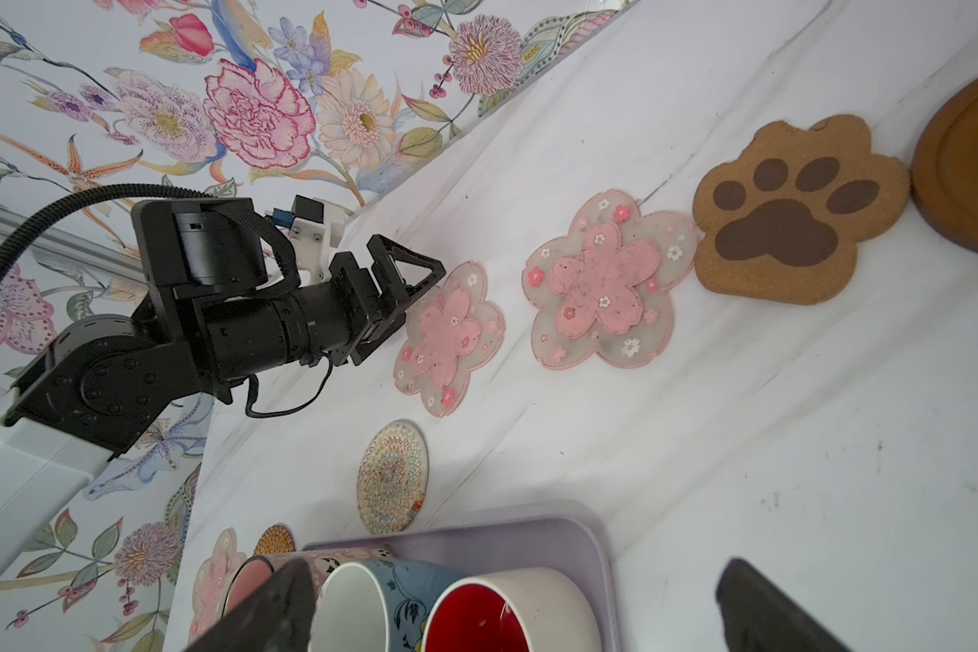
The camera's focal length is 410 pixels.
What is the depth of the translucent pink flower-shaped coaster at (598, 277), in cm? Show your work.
Real span ~ 13.9 cm
Edge pixels: (579, 363), (628, 197)
Span in pixels = sqrt((628 - 579)**2 + (363 - 197)**2) = 173 px
Depth = focal length * real span / span in pixels = 410 * 13.9 / 173 = 32.9 cm
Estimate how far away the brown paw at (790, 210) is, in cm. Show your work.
Real span ~ 10.9 cm
Edge pixels: (740, 156), (851, 275)
Span in pixels = sqrt((851 - 740)**2 + (275 - 156)**2) = 163 px
Depth = focal length * real span / span in pixels = 410 * 10.9 / 163 = 27.4 cm
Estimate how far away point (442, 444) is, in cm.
39.9
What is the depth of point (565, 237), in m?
0.378
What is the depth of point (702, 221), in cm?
30.1
